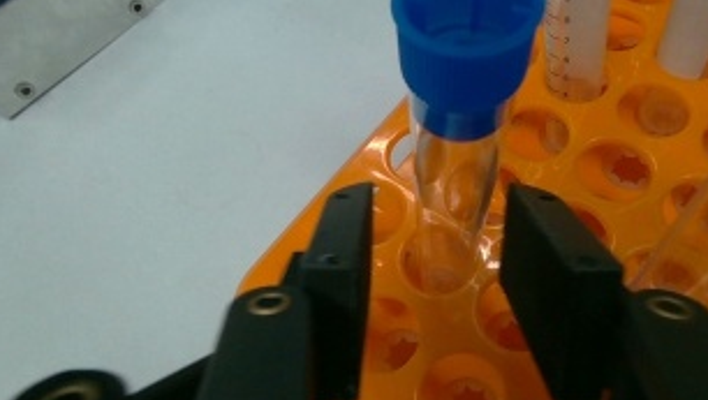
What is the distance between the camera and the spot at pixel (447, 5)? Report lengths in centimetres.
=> roughly 6.2 centimetres
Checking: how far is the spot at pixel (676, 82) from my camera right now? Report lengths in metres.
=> roughly 0.130 metres
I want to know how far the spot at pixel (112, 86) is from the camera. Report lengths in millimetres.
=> roughly 259 millimetres
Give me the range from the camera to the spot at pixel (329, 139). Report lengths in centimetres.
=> roughly 20.9 centimetres
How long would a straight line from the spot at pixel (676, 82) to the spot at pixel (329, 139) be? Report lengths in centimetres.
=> roughly 12.6 centimetres
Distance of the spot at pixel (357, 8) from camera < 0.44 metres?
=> yes
